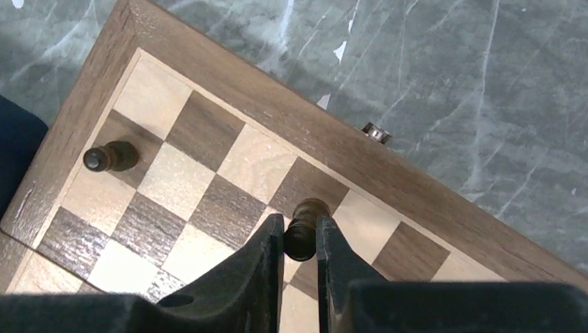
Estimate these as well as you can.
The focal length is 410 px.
The distance between the lens and point (166, 271) is 217 millimeters.
Seen from the camera, point (149, 256) lies at a depth of 217 millimeters.
The camera sees the lone chessman near (110, 156) at a depth of 192 millimeters.
Measured from the camera, point (246, 257) is 103 millimeters away.
